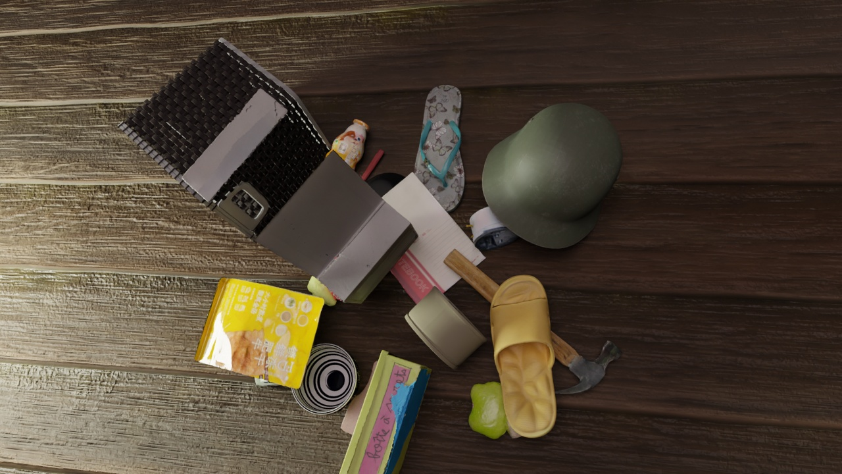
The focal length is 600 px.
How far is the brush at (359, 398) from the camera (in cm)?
107.5
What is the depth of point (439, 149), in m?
1.133
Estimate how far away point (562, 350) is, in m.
1.022
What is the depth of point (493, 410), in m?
0.983
